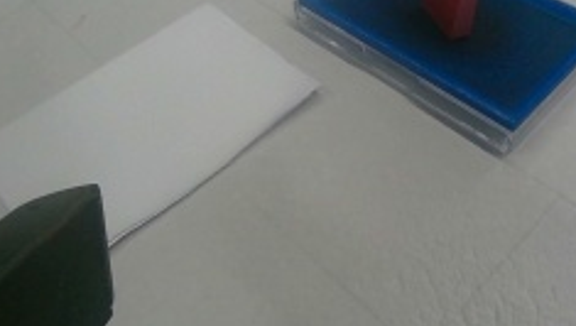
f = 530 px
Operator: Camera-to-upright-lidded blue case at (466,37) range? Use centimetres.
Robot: ~25 centimeters
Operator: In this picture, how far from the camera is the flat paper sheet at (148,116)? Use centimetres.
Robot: ~27 centimeters
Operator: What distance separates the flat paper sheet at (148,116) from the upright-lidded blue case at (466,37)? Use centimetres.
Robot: ~16 centimeters
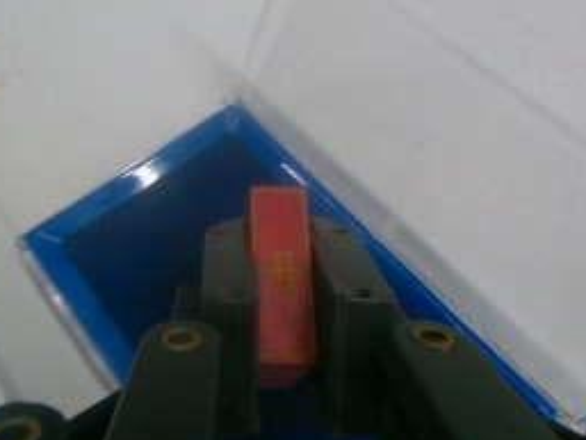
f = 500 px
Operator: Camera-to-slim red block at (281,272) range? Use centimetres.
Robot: ~9 centimeters
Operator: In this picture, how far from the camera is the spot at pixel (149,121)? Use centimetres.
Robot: ~18 centimeters
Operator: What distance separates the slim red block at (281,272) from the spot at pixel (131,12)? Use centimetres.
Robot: ~17 centimeters
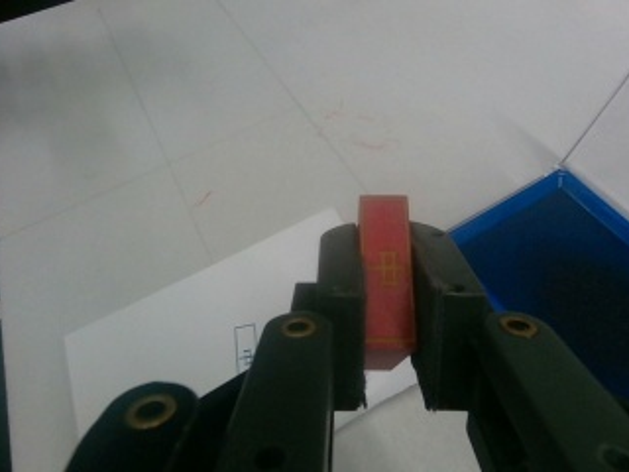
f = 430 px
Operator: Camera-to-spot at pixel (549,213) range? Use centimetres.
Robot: ~19 centimeters
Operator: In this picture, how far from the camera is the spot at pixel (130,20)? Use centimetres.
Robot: ~37 centimeters
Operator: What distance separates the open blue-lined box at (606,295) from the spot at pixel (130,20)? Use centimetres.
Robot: ~40 centimeters
